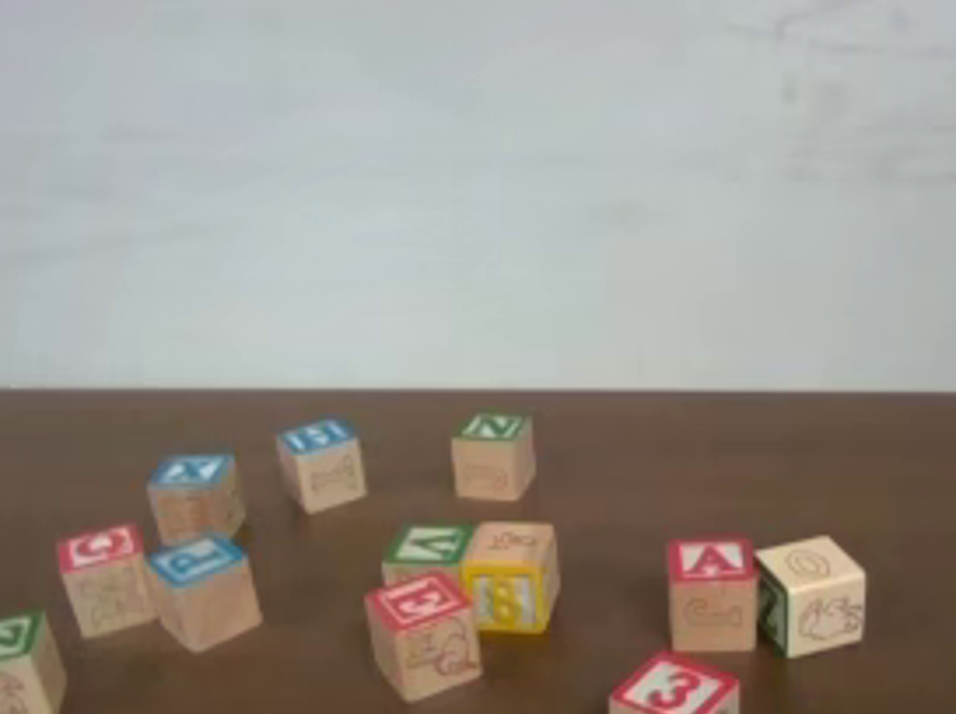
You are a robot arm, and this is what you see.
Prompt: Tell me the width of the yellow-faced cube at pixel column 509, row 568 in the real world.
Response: roughly 3.5 centimeters

